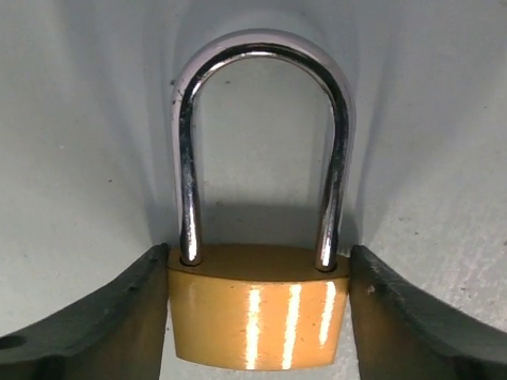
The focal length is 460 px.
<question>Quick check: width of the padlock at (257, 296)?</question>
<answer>Around 1.8 inches, I'd say.</answer>
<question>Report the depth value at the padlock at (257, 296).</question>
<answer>About 5.4 inches from the camera.</answer>
